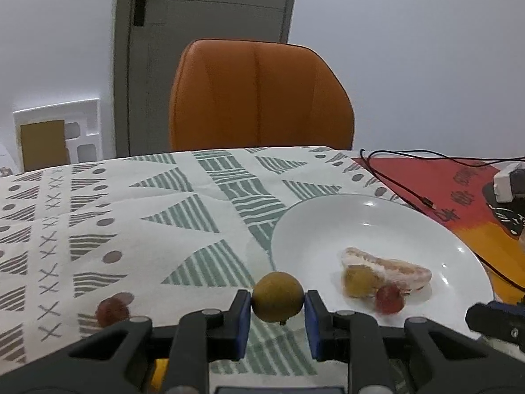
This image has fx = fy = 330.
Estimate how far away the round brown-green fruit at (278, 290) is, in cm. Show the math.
True size ≈ 2.3 cm
Edges: (275, 322), (280, 271)
Size in pixels = sqrt((280 - 275)^2 + (322 - 271)^2) = 51 px
Distance from the camera = focal length * true size / size in pixels = 330 * 2.3 / 51 = 14.9 cm
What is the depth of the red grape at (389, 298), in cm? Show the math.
True size ≈ 2.5 cm
Edges: (389, 283), (389, 315)
Size in pixels = 315 - 283 = 32 px
Distance from the camera = focal length * true size / size in pixels = 330 * 2.5 / 32 = 25.8 cm
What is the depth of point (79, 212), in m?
0.310
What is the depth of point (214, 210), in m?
0.349
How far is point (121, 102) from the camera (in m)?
1.407
